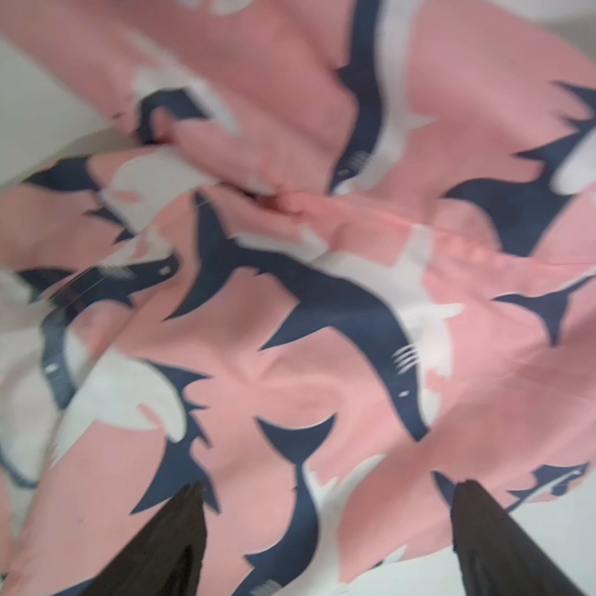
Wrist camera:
Prompt: Before grasping the pink cloth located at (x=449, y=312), what lateral and vertical alignment move is needed in cm?
Response: Right by 5.7 centimetres, up by 0.4 centimetres.

Prompt: Where along the depth axis is the pink cloth, counting from the camera in cm?
Response: 17.4 centimetres.

